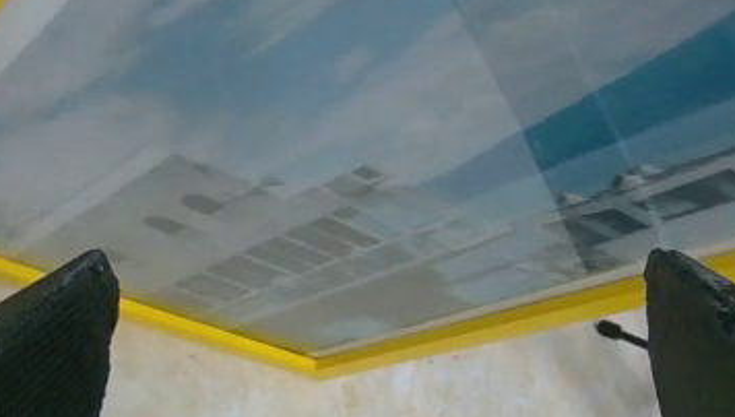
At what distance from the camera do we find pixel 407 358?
55.1 cm

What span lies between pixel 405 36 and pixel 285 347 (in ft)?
1.156

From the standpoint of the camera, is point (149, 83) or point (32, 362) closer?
point (32, 362)

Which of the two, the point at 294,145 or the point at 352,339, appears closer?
the point at 294,145

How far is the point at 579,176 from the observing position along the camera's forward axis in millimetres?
335

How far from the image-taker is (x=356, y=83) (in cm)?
29.4

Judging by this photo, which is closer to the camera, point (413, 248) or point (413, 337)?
point (413, 248)

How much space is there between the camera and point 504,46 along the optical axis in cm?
26.9

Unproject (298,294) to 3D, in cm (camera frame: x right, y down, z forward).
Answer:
(-3.7, 4.6, 48.7)

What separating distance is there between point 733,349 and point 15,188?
0.346 m

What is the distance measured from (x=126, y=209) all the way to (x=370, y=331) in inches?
7.39

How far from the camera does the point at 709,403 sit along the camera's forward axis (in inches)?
4.65

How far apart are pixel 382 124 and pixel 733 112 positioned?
0.385ft

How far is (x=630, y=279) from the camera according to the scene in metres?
0.419

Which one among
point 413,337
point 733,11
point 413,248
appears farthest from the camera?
point 413,337

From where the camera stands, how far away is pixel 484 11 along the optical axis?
255 mm

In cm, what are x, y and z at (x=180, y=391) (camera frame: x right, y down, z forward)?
(-11.2, 10.9, 54.4)

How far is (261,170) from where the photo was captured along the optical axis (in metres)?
0.357

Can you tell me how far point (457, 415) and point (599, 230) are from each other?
353 mm

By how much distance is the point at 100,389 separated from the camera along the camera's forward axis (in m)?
0.140

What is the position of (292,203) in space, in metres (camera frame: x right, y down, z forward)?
(-0.032, -0.003, 0.383)

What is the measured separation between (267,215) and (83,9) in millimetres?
153

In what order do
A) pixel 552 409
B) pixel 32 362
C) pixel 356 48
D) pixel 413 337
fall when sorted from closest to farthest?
pixel 32 362 → pixel 356 48 → pixel 413 337 → pixel 552 409
